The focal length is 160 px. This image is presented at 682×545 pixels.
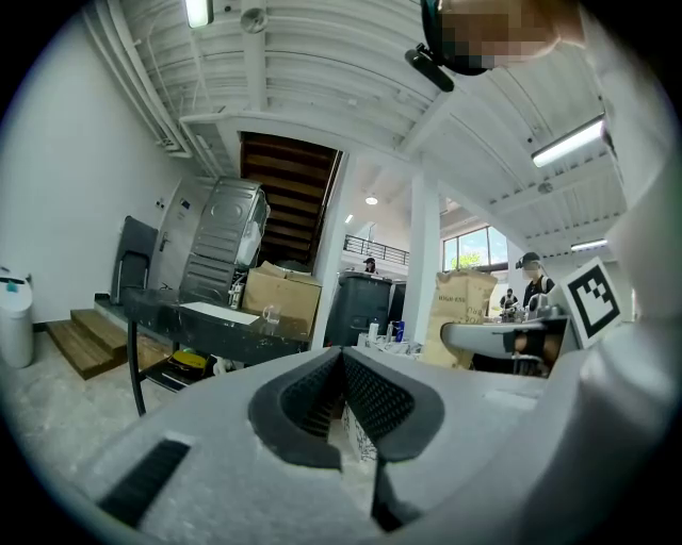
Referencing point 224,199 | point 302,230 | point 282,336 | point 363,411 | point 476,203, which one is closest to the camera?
point 363,411

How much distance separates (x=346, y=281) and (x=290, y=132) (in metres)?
1.760

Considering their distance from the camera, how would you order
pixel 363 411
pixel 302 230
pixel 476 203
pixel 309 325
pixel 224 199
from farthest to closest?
pixel 302 230 → pixel 476 203 → pixel 224 199 → pixel 309 325 → pixel 363 411

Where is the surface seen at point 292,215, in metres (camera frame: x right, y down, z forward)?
(-0.809, -0.874, 2.526)

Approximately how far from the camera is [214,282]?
3.953 ft

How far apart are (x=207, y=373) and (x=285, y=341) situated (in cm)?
93.5

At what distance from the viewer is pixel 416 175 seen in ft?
5.716

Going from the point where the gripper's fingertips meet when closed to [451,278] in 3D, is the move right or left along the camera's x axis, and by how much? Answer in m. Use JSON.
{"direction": "right", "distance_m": 0.123}

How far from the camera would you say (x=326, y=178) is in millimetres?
2026

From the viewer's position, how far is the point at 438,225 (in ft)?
5.071

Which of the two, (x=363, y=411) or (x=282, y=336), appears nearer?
(x=363, y=411)

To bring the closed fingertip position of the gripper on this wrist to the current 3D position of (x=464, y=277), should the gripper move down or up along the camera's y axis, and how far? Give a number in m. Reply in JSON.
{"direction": "up", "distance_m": 0.043}

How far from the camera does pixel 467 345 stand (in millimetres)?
131

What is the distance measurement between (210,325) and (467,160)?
2.912m

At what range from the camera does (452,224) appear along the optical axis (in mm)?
3746

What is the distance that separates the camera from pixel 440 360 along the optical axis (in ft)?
0.509

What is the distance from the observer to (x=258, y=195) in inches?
55.65

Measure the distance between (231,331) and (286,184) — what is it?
214.1 cm

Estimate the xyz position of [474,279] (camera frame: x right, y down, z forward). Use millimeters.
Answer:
(159, 13, 160)

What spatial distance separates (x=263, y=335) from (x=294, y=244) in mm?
2504

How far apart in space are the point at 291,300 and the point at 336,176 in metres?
2.140

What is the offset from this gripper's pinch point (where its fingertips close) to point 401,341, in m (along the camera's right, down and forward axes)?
(0.476, 0.540, 1.085)

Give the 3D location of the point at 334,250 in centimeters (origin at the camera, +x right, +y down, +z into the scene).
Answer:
(-6.8, -16.2, 145.8)

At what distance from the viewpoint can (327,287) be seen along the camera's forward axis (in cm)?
139.9

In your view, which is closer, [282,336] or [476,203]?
[282,336]

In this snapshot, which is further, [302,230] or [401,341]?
[302,230]

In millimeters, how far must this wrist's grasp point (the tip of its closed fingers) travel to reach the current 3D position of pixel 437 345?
123
